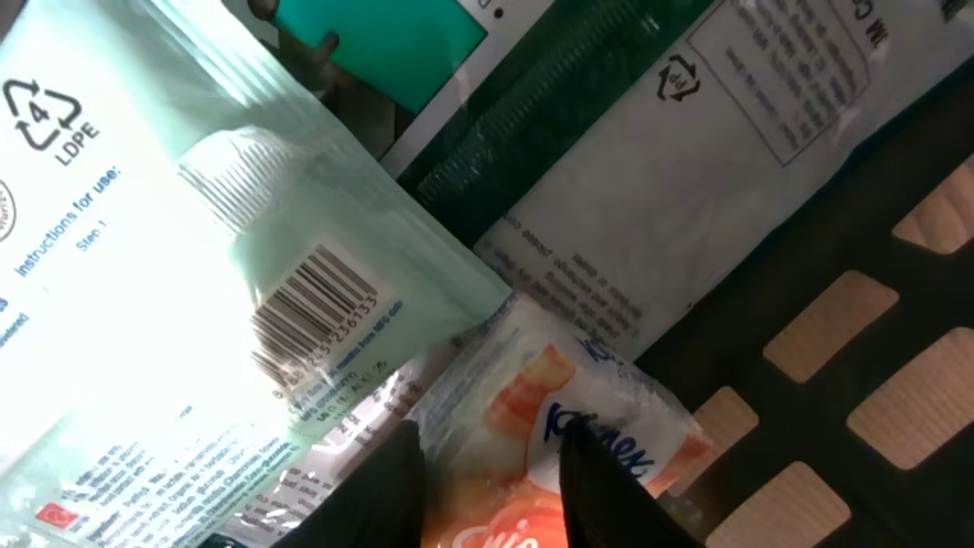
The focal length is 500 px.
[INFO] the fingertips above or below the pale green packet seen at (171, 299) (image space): below
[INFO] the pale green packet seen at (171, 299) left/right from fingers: left by 5.1 centimetres
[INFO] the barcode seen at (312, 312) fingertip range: 4.2 centimetres
